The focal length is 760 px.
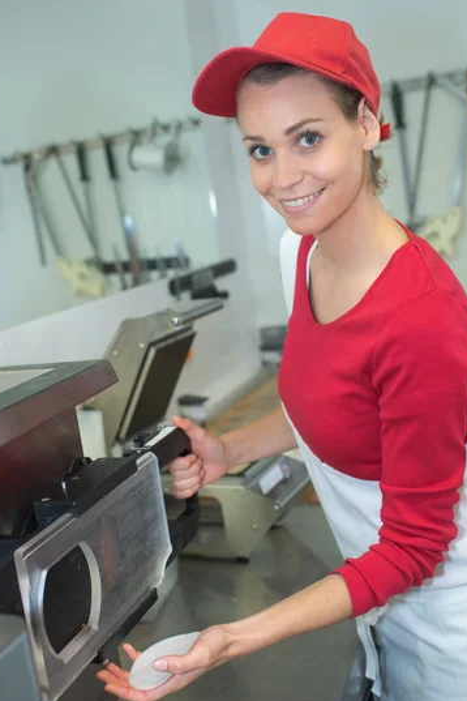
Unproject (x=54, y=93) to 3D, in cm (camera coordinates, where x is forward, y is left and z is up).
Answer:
(187, 44, 63)

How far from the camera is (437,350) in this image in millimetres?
700

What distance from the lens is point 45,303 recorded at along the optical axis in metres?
1.61

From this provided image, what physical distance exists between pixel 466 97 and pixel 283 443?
53.7 inches

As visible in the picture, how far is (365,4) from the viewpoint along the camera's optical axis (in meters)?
2.08

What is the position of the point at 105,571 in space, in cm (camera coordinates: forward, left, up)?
(68, 11, -20)

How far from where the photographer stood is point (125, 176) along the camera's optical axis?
197 centimetres

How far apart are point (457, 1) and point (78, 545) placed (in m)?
1.88

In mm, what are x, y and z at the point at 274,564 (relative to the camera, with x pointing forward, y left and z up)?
(1167, -63, -329)

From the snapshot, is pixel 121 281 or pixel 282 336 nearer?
pixel 121 281

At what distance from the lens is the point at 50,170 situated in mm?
1853

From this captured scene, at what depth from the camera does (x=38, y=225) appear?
1795 mm

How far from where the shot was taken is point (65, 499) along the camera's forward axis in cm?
63

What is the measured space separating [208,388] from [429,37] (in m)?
1.11

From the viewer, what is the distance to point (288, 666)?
0.93m

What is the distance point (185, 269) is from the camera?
2.02m

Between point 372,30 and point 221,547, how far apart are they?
154 centimetres

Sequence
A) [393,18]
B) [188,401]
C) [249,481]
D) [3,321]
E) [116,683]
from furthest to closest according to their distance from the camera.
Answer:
[393,18] → [188,401] → [3,321] → [249,481] → [116,683]

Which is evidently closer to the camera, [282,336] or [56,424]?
[56,424]

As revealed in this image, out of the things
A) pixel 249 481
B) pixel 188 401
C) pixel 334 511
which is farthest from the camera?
pixel 188 401

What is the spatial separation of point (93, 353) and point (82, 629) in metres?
0.86

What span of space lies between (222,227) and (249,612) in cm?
134

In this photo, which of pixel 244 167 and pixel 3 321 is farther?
pixel 244 167
